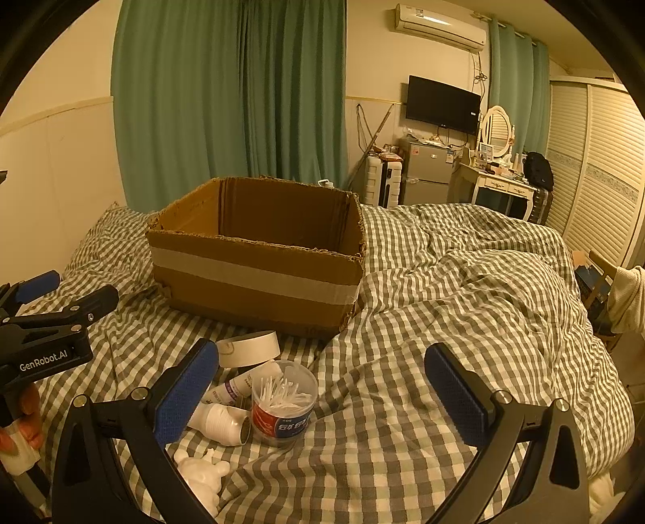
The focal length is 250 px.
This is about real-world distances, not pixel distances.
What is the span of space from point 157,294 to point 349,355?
33.5 centimetres

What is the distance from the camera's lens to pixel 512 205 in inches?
79.92

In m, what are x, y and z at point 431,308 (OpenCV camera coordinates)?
(0.169, 0.059, 0.355)

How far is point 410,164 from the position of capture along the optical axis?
5.816 feet

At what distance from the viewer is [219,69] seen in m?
1.29

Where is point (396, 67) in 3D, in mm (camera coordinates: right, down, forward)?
(673, -1845, 1616)

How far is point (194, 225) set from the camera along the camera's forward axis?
38.7 cm

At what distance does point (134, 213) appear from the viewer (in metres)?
0.71

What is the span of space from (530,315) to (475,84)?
255.8cm

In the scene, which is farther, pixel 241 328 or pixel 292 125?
pixel 292 125

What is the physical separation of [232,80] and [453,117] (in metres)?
2.01

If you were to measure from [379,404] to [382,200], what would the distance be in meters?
1.93

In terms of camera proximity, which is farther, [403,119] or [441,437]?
[403,119]

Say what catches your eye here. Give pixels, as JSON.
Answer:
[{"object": "box floor", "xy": [282, 242]}]

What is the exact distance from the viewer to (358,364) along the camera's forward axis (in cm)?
30.1

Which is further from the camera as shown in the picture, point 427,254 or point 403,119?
point 403,119

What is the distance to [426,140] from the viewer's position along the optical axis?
181.9cm

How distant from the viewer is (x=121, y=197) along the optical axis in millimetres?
754
